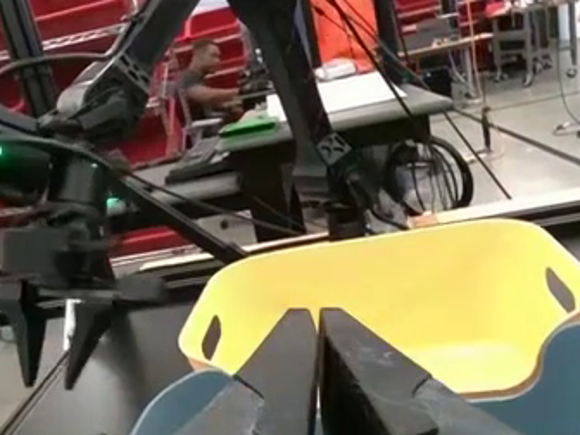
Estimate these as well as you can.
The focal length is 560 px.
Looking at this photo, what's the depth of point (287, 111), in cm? It's roughly 69.4 cm from the lens.
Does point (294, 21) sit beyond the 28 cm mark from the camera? Yep.
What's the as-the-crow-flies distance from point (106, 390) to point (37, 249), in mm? roughly 248 mm
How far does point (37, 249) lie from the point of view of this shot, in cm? I'd estimate 40.8 cm.
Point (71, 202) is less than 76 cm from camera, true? Yep.
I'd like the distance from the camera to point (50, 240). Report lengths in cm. 41.4 cm.
